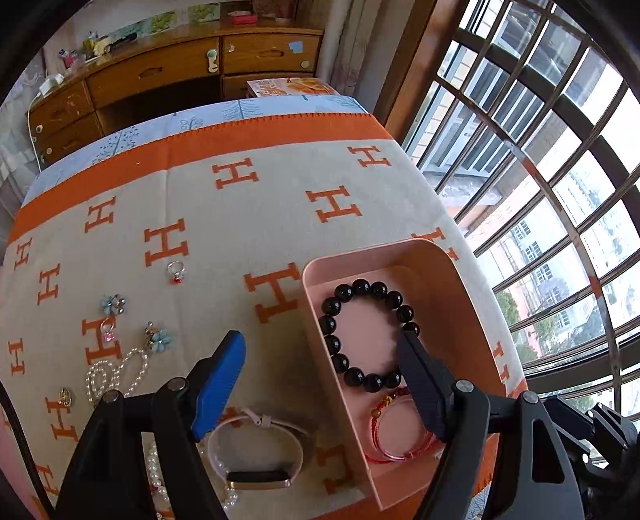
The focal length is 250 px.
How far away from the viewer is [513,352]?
8.21 inches

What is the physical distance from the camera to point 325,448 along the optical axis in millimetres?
146

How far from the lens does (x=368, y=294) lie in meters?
0.208

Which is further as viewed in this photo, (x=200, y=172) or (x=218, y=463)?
(x=200, y=172)

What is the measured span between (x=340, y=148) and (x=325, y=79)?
696 mm

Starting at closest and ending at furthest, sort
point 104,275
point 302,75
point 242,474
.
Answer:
point 242,474
point 104,275
point 302,75

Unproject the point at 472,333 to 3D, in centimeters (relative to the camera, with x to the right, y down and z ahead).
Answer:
(12.8, 6.0, 17.4)

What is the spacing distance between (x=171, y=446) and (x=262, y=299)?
154 millimetres

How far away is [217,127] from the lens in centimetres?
29.4

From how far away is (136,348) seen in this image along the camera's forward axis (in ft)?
0.501

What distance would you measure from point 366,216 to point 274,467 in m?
0.245

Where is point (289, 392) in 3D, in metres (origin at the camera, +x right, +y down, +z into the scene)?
(-0.022, 0.097, 0.164)

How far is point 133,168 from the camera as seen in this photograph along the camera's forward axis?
9.43 inches

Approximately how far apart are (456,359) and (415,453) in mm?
92

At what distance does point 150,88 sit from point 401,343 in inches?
39.31

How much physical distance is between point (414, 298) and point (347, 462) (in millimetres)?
153

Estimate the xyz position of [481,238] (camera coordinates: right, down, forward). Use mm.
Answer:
(1263, -183, 1657)

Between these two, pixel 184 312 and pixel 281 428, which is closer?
pixel 281 428

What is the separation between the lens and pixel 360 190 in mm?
273

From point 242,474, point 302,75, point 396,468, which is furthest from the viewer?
point 302,75

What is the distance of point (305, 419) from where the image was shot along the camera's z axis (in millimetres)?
155

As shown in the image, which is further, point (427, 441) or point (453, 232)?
point (453, 232)

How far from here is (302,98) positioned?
37.2 cm
